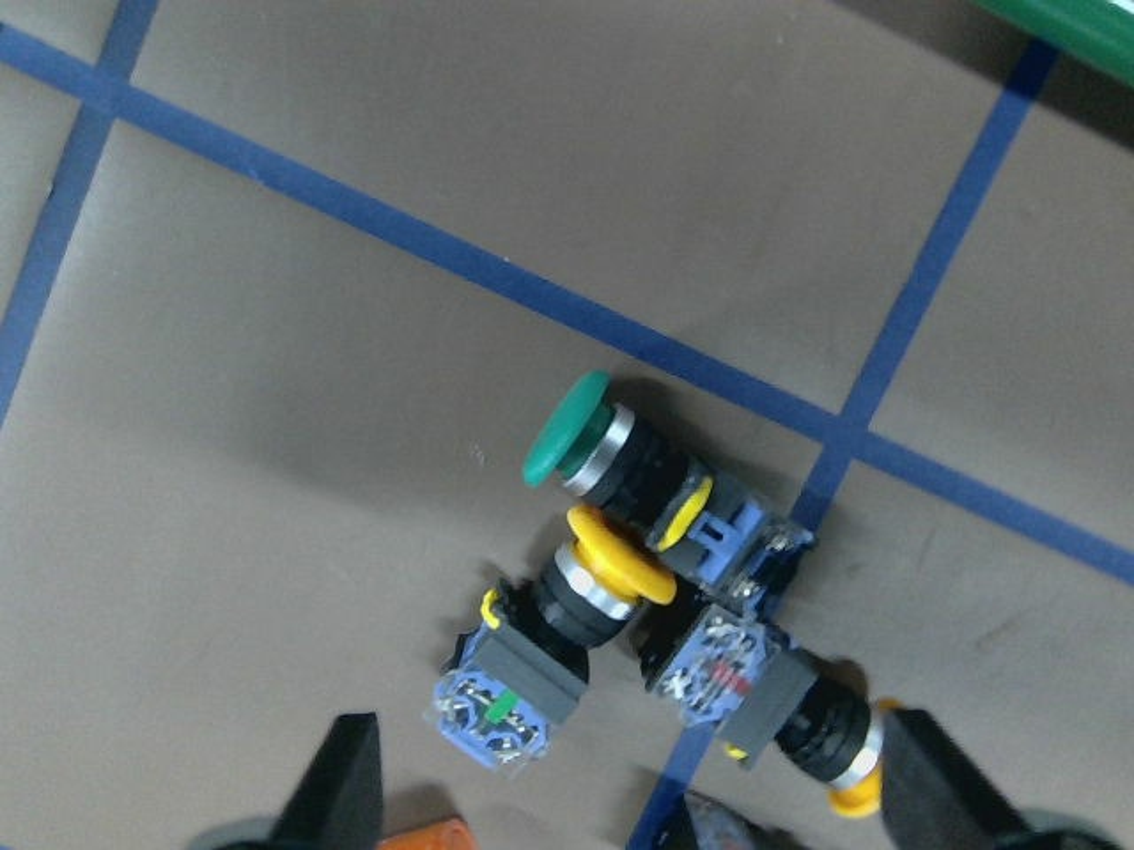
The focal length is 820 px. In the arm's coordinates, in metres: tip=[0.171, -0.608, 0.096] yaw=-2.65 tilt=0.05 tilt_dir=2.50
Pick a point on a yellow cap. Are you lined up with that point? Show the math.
Yellow cap: pixel (621, 565)
Spot straight below the gripper: (611, 600)
Gap right in the picture ≈ 0.002 m
Gap up in the picture ≈ 0.010 m
Picture right, in the arm's axes = (cos(yaw), sin(yaw)) = (cos(-2.65), sin(-2.65)) = (-0.882, -0.472)
Picture up, in the arm's axes = (-sin(yaw), cos(yaw)) = (0.472, -0.882)
Move = gap right × picture right + gap up × picture up = 0.002 × (-0.882, -0.472) + 0.010 × (0.472, -0.882) = (0.003, -0.010) m
Goal = tip + move = (0.171, -0.608) + (0.003, -0.010) = (0.174, -0.618) m
Length of the move = √(0.003² + (-0.010)²) = 0.010 m
Lined up (within 0.02 m)? 0.010 < 0.02, so yes
